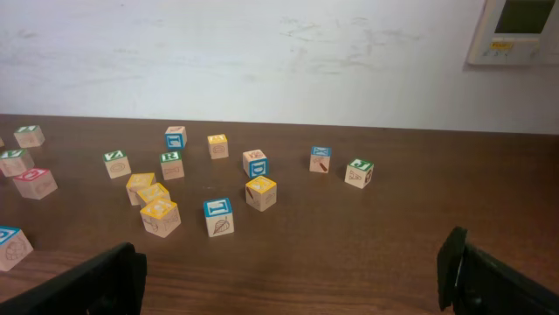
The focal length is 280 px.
Quick question, how long is the block at (218, 209)? No need to be exact. Spell it out.

four centimetres

For my lab report, what is the width of the block at (218, 209)? No need to be exact. Spell it out.

three centimetres

What's the range from the camera to the block at (218, 209)? No need to be exact. Spell it out.

thirty-three centimetres

